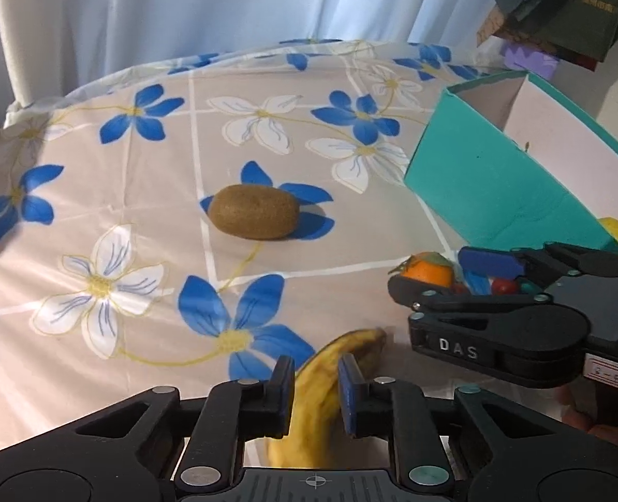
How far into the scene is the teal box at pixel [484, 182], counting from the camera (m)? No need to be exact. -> ~0.29 m
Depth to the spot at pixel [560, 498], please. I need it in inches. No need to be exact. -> ~2 in
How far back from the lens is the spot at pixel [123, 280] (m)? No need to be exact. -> ~0.26 m
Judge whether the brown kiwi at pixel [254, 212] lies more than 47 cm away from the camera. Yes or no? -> no
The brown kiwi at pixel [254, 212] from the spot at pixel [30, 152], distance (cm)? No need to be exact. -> ~27 cm
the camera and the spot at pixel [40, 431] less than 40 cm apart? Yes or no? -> yes
